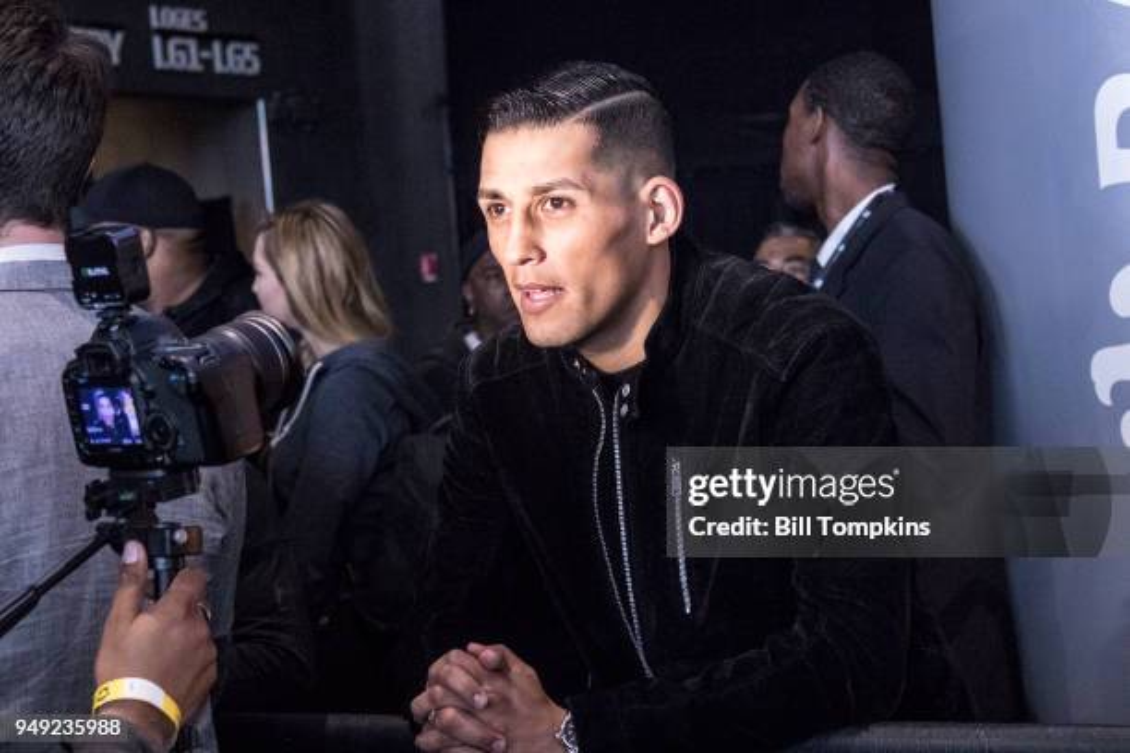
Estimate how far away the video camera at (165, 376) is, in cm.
138.2
